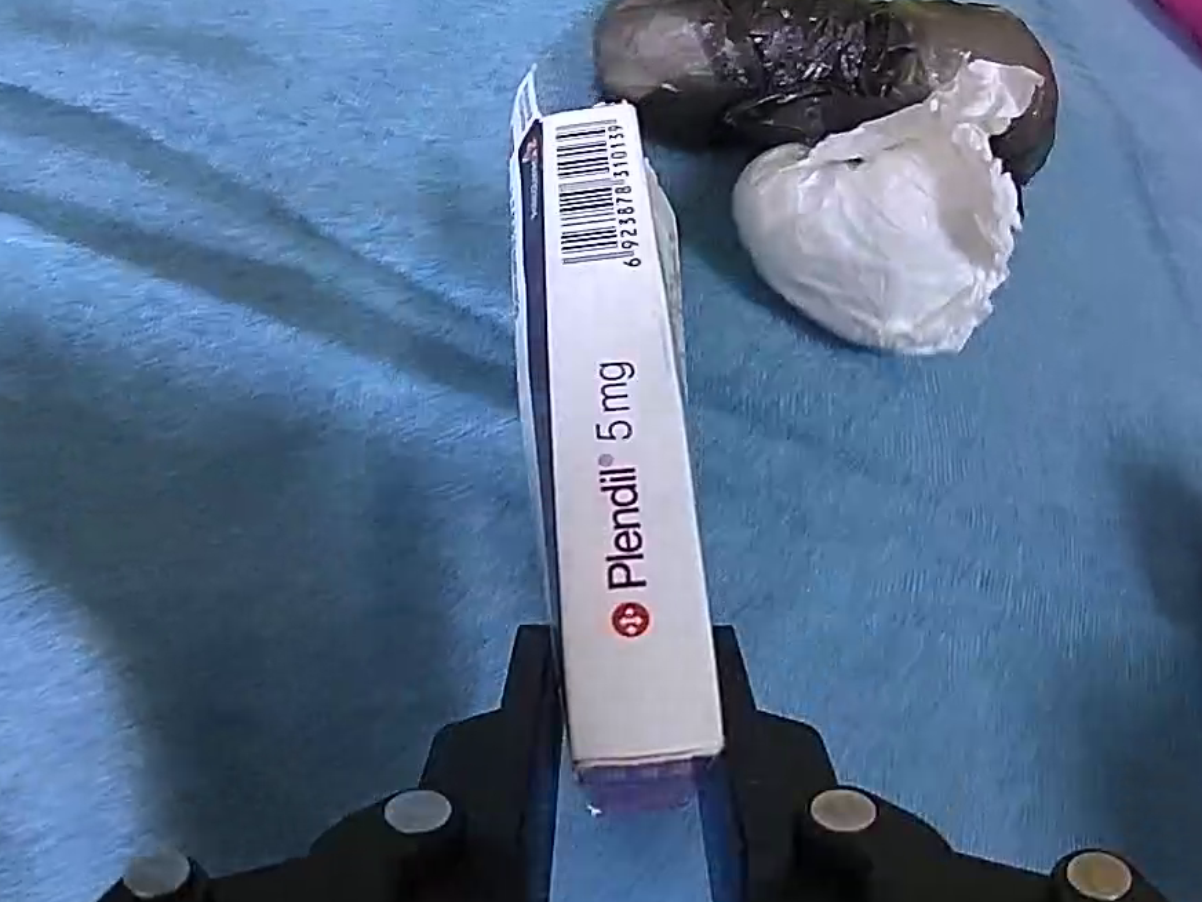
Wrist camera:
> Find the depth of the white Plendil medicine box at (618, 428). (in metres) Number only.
0.101
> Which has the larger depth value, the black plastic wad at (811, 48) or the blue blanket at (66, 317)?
black plastic wad
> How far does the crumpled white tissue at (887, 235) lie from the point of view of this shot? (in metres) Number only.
0.146
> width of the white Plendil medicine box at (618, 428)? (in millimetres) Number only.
18
